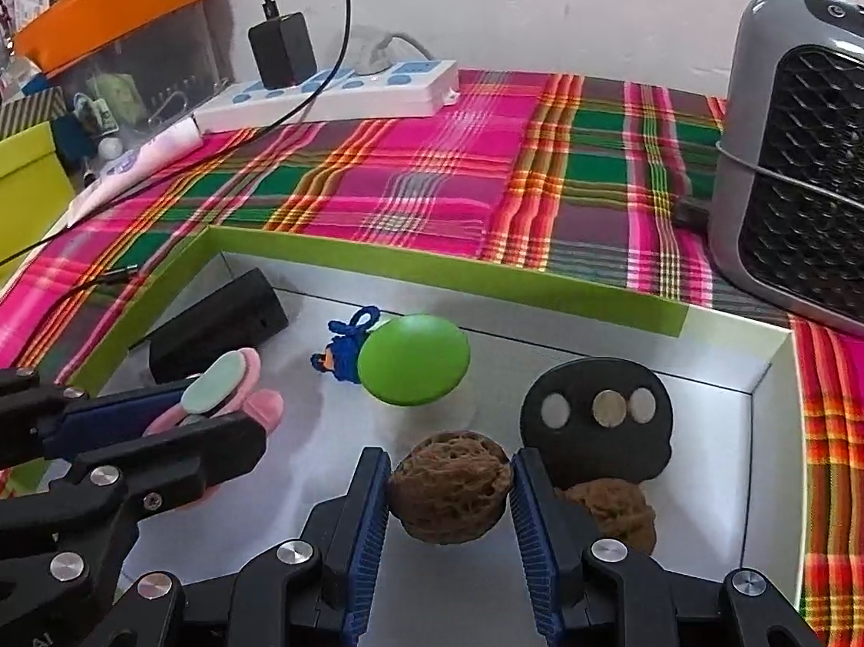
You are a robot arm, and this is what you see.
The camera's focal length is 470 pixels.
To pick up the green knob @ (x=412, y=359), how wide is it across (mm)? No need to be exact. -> 32
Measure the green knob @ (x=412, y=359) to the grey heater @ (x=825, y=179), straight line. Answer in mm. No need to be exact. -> 153
